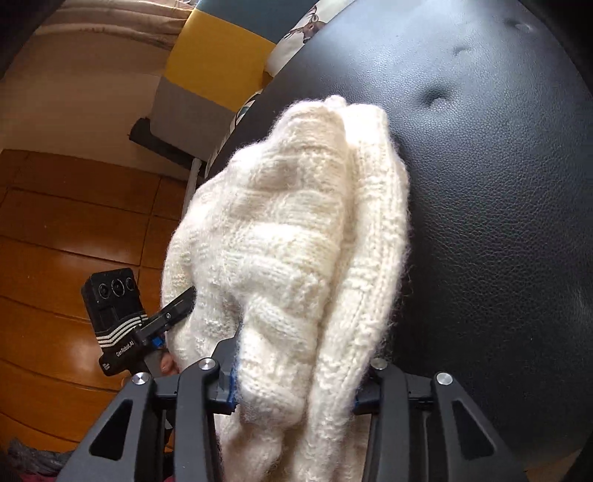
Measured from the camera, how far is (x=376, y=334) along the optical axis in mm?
74

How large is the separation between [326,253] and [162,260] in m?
1.505

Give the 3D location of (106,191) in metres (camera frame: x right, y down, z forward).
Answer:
(-1.318, -0.480, 1.186)

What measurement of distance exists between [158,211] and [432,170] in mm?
1696

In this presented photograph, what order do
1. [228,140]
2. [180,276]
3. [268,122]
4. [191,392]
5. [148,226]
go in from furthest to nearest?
1. [148,226]
2. [228,140]
3. [268,122]
4. [180,276]
5. [191,392]

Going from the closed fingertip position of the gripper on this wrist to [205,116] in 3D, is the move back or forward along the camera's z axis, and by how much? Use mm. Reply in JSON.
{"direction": "forward", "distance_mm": 803}

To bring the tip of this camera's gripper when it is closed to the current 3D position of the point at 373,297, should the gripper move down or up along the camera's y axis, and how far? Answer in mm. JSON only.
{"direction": "up", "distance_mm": 22}

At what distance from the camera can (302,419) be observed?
0.261 feet

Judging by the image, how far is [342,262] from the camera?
0.292 ft

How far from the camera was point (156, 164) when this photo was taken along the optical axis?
145.7 cm

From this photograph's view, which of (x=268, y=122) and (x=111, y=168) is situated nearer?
(x=268, y=122)

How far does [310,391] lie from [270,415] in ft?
0.062

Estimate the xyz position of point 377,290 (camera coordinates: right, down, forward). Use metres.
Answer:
(0.031, 0.012, 0.079)

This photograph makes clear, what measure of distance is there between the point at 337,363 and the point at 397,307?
4.8 cm

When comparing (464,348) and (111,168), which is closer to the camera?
(464,348)

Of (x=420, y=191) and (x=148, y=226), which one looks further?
(x=148, y=226)

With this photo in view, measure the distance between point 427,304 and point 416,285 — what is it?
1.1cm

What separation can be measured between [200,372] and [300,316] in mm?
45

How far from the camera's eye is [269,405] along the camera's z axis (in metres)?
0.074

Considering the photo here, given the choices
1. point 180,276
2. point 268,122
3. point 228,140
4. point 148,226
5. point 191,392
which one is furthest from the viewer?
point 148,226

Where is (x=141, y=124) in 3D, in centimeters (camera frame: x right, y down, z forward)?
(-92.0, -81.7, 99.8)

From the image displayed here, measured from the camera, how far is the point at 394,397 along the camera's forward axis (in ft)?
0.199

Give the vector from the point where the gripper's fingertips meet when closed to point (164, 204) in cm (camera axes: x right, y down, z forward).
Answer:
(-93.2, -43.2, 133.5)

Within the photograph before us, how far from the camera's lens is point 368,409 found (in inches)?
2.65

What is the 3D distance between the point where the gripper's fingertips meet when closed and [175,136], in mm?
1359

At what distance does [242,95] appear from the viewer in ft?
2.743

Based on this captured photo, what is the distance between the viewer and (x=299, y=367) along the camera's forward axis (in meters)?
0.083
